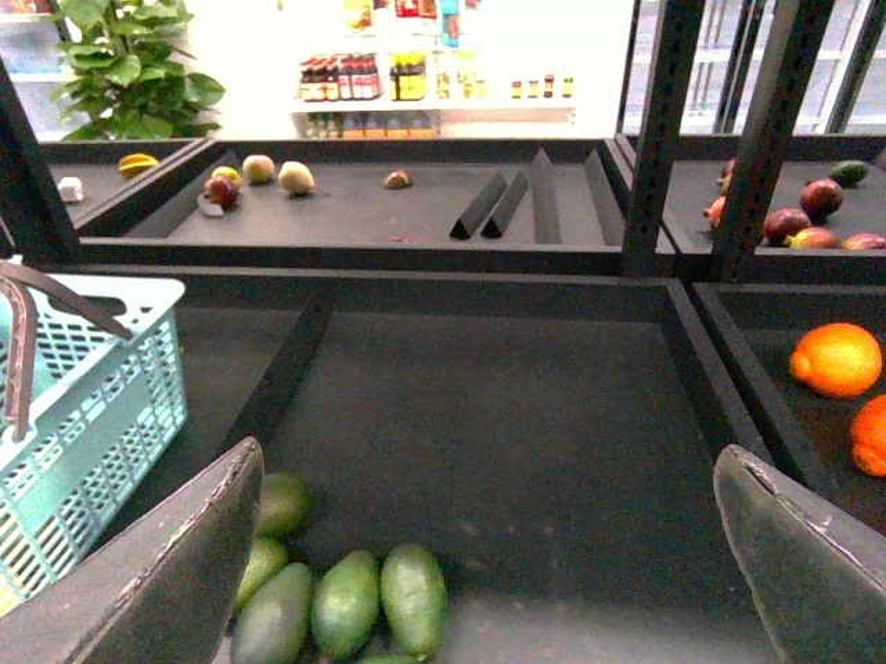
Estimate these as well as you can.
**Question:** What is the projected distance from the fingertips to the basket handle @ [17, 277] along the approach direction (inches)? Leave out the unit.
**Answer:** 10.8

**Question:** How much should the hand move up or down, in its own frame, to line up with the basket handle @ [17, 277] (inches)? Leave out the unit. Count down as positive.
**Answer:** 3.3

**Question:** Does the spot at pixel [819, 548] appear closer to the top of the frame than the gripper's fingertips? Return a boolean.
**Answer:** False

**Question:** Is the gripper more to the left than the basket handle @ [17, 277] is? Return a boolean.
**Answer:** False

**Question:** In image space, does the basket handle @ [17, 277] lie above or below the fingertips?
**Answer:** Above

